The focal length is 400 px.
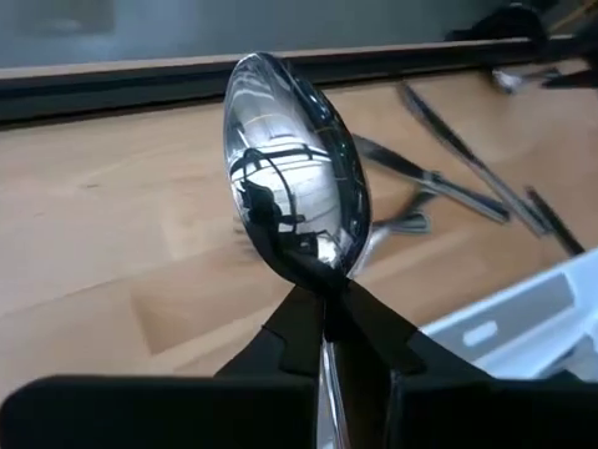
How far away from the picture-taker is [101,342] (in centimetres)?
21.2

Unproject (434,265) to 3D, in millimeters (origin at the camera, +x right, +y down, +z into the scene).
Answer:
(112, 34, 343)

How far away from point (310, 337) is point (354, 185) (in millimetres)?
43

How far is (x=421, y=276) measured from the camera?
33.3 centimetres

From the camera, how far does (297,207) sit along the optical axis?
9.4 cm

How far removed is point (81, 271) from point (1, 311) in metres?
0.04

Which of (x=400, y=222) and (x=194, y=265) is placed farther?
(x=400, y=222)

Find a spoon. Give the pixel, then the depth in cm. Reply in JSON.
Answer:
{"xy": [292, 168], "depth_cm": 9.6}

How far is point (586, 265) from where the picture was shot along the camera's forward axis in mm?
406

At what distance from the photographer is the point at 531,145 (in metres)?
0.46

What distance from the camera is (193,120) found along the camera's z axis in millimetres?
272

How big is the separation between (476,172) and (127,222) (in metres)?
0.32

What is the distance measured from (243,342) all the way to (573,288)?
1.153 ft

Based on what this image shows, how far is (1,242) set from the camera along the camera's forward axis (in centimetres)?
20.2

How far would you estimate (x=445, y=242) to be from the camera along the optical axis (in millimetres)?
356

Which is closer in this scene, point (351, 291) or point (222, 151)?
point (351, 291)

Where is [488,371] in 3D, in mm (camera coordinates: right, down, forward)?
(151, 117, 327)

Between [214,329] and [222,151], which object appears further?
[222,151]
